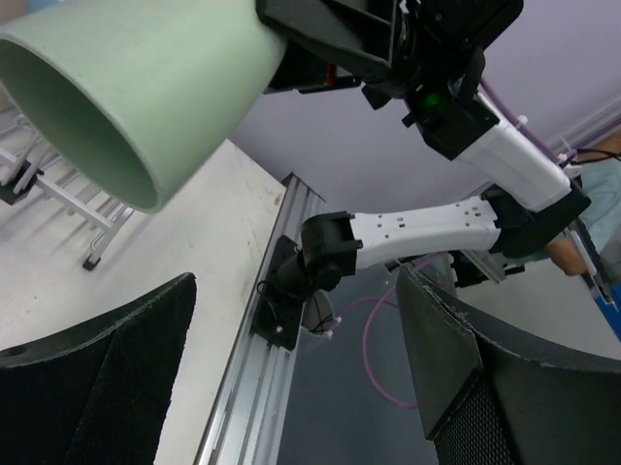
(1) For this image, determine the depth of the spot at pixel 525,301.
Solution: Around 68.3 inches.
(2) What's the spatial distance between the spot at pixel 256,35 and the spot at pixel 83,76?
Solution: It's about 3.0 inches.
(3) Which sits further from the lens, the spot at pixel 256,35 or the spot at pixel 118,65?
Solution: Looks like the spot at pixel 256,35.
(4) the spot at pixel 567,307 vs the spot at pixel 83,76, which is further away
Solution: The spot at pixel 567,307 is the more distant one.
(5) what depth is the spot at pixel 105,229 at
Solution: About 14.1 inches.
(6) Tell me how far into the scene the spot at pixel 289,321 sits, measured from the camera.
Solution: About 21.6 inches.
